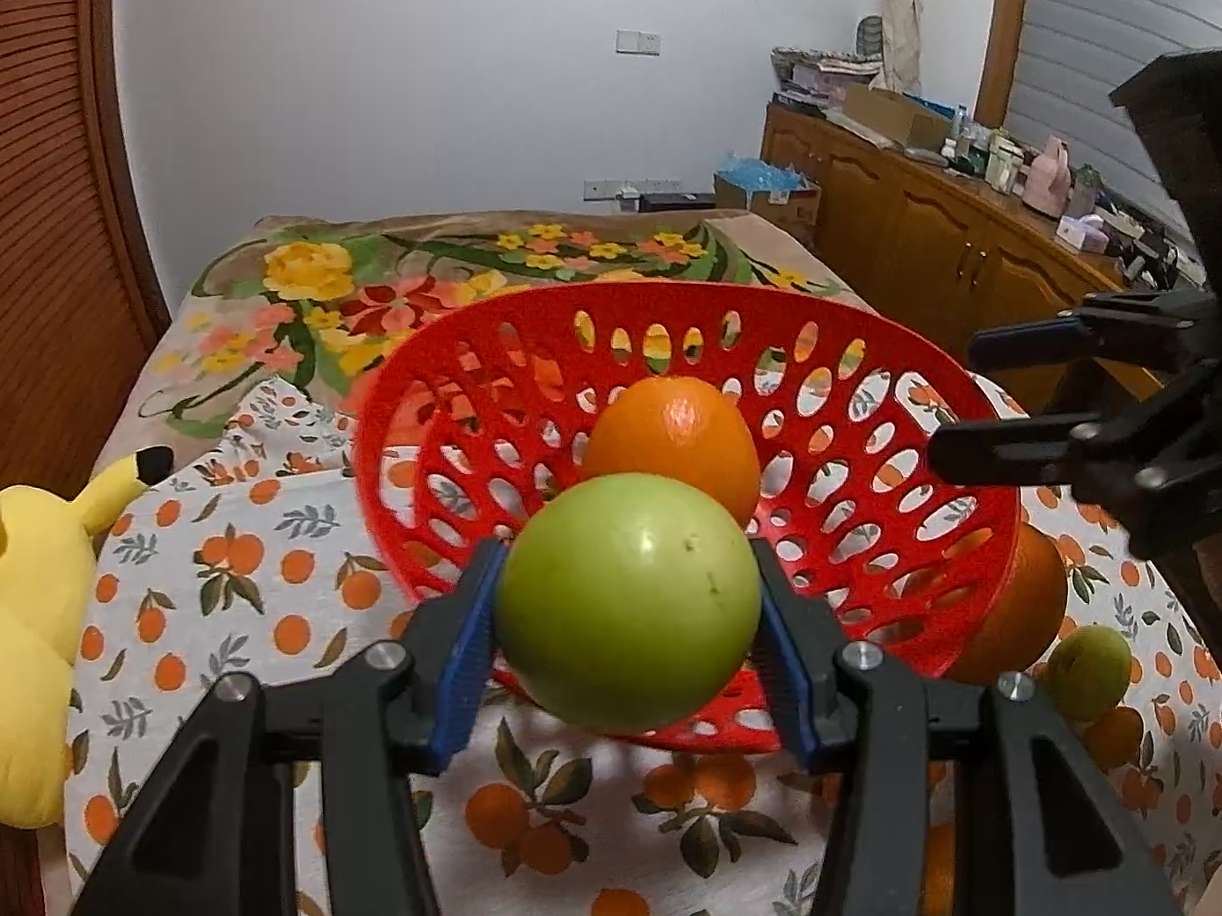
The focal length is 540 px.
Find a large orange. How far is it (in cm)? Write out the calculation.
Location: (676, 443)
Edges: (599, 416), (760, 465)
Size in pixels = √((760 − 599)² + (465 − 416)²) = 168 px
True size ≈ 6.9 cm
Distance = focal length × true size ÷ size in pixels = 540 × 6.9 ÷ 168 = 22.2 cm
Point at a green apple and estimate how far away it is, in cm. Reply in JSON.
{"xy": [628, 610], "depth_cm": 7.6}
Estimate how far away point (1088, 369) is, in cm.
102.1
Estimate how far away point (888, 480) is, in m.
0.30
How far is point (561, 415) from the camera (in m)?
0.27
